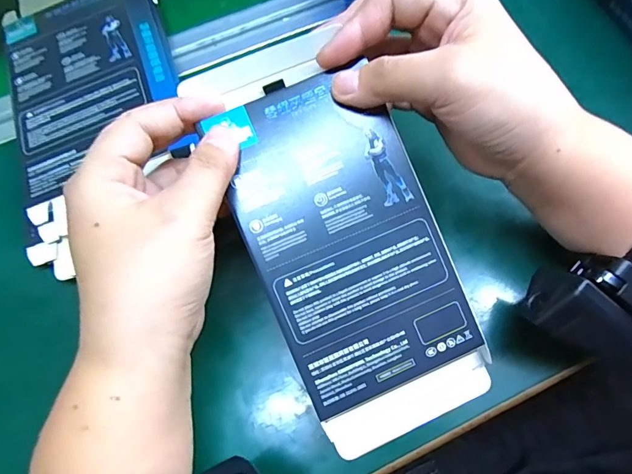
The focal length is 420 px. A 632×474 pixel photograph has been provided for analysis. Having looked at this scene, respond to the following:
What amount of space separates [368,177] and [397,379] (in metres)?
0.106

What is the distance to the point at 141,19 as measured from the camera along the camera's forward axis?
319 mm

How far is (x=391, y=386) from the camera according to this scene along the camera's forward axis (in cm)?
21.3

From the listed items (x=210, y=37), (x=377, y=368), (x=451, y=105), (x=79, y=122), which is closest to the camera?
(x=451, y=105)

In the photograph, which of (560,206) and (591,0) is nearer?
(560,206)

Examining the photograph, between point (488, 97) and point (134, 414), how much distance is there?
19.8 cm

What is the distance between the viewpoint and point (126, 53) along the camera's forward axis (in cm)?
31.1

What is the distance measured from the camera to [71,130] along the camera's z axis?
0.299m

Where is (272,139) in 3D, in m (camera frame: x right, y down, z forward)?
(-0.022, -0.050, 0.224)

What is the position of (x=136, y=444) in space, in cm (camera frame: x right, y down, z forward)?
(-7.2, 8.4, 17.5)

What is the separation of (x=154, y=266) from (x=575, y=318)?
0.187m

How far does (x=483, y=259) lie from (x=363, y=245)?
0.089 meters

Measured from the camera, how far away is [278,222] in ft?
0.720

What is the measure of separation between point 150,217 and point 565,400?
317 mm

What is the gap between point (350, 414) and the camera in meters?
0.226

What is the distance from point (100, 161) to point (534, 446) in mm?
348

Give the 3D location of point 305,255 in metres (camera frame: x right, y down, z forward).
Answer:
(-0.005, 0.010, 0.218)

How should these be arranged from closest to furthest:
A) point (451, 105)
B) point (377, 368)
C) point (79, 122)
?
point (451, 105) < point (377, 368) < point (79, 122)

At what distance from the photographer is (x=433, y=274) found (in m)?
0.217

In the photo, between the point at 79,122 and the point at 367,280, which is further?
the point at 79,122

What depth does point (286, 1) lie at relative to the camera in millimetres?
354

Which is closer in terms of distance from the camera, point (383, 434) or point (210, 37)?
point (383, 434)

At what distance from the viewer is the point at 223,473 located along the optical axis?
171 mm
